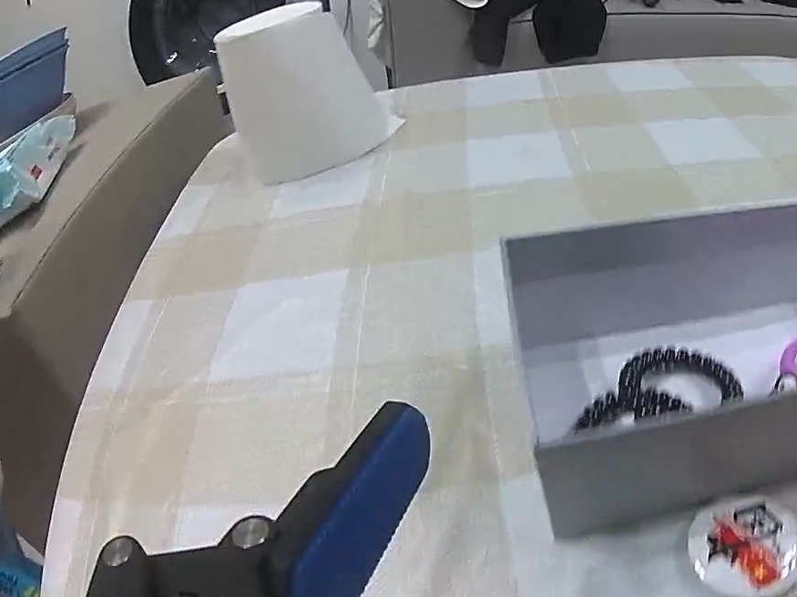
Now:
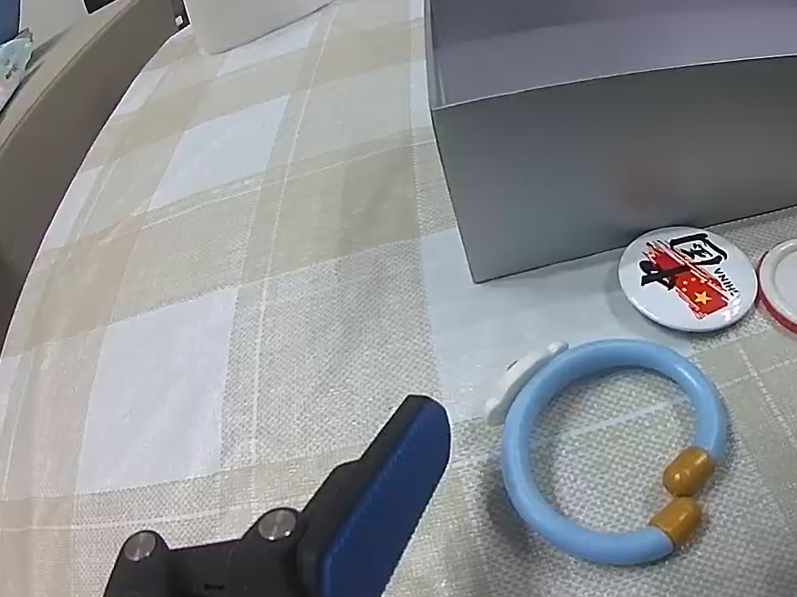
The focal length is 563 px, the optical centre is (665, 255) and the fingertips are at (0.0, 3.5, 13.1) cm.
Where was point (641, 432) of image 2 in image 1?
out of view
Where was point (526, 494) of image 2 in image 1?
out of view
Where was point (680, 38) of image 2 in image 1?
[742, 278]
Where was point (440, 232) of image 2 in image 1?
[518, 479]
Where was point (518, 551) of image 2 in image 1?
out of view
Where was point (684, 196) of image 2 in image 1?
[747, 468]
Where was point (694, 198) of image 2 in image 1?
[756, 468]
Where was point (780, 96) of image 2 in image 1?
out of view
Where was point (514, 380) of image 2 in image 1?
out of view
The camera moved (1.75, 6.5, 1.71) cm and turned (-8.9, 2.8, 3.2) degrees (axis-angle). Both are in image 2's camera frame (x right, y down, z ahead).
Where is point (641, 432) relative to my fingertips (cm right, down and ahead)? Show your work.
Same point in image 1: out of view, so can't triangulate
Estimated depth ≈ 13.9 cm
Right of the camera = (x - centre x) · depth / focal length = (641 - 665) · 13.9 / 563 = -0.6 cm
Down from the camera = (y - centre y) · depth / focal length = (432 - 255) · 13.9 / 563 = 4.4 cm
Offset = (right, down, depth) - fingertips = (-0.6, 4.4, 13.9) - (0.0, 3.5, 13.1) = (-0.6, 0.9, 0.8) cm
If I closed now, would that point be between the fingertips? maybe
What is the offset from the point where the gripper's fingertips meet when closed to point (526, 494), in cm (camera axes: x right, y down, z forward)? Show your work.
Same point in image 1: out of view, so can't triangulate
Estimated depth ≈ 11.4 cm
Right of the camera ≈ -3.1 cm
Down from the camera ≈ 5.3 cm
Offset = (right, down, depth) - fingertips = (-3.1, 5.3, 11.4) - (0.0, 3.5, 13.1) = (-3.1, 1.8, -1.7) cm
If I closed now, would that point be between the fingertips? maybe
